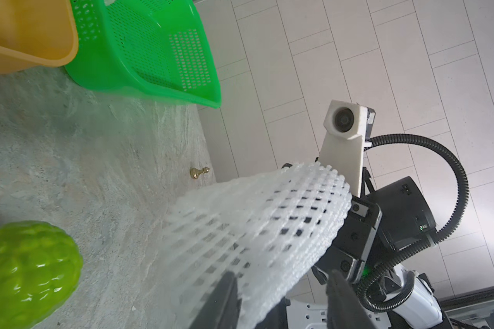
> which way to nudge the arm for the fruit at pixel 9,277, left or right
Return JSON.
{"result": "left"}
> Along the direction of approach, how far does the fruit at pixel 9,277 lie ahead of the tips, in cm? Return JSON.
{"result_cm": 4.9}
